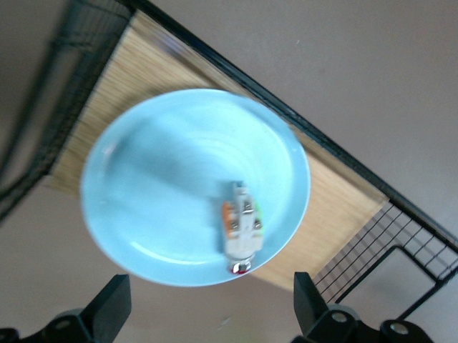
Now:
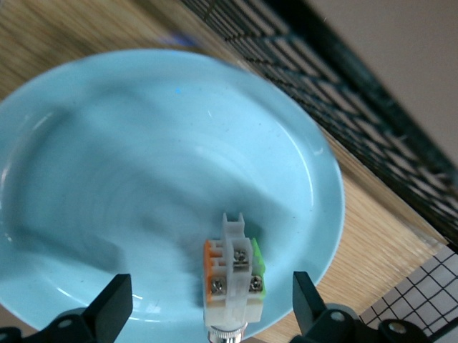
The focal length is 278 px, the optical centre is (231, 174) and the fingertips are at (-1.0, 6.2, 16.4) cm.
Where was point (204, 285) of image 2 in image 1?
[224, 230]
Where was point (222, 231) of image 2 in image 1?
[233, 194]
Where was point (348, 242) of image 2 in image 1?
[318, 201]
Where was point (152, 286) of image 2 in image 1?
[189, 236]
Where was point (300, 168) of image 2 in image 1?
[281, 151]
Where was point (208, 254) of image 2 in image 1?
[226, 208]
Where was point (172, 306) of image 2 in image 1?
[202, 251]
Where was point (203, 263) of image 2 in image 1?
[222, 216]
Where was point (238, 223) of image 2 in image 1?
[244, 188]
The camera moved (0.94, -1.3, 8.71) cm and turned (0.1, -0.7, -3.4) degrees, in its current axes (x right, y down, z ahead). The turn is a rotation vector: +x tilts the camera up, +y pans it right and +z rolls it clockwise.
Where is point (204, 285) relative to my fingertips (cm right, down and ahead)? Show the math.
In image 1: (224, 230)
Lens distortion: small
Without the rotation = (224, 230) rotated by (-0.1, 0.7, 3.4) degrees = (224, 230)
Shift in y = 230 - 285 = -55 px
Pixels from centre = 230 - 174 = 56 px
Depth = (focal length × move down - pixels from centre × move ahead) / shift = (278 × (-1.3) - 56 × 8.71) / (-55) = (-361.4 - 487.76) / (-55) = -849.16 / (-55) = 15.4 cm
Right of the camera = (x - centre x) × depth / focal length = (204 - 231) × 15.4 / 278 = -1.5 cm
Down from the camera = (y - centre y) × depth / focal length = (285 - 174) × 15.4 / 278 = 6.1 cm
Offset = (right, down, depth) - fingertips = (-1.5, 6.1, 15.4) - (-1.0, 6.2, 16.4) = (-0.5, -0.1, -1.0) cm
Is that point where the fingertips would close? yes
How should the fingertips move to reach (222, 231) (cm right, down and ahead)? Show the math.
In image 1: (233, 194)
Lens distortion: small
Without the rotation = (233, 194) rotated by (-0.1, 0.7, 3.4) degrees = (235, 195)
Shift in y = 195 - 231 = -36 px
Pixels from centre = 195 - 174 = 21 px
Depth = (focal length × move down - pixels from centre × move ahead) / shift = (278 × (-1.3) - 21 × 8.71) / (-36) = (-361.4 - 182.91) / (-36) = -544.31 / (-36) = 15.1 cm
Right of the camera = (x - centre x) × depth / focal length = (222 - 231) × 15.1 / 278 = -0.5 cm
Down from the camera = (y - centre y) × depth / focal length = (231 - 174) × 15.1 / 278 = 3.1 cm
Offset = (right, down, depth) - fingertips = (-0.5, 3.1, 15.1) - (-1.0, 6.2, 16.4) = (0.5, -3.1, -1.3) cm
Is that point where the fingertips would close? no
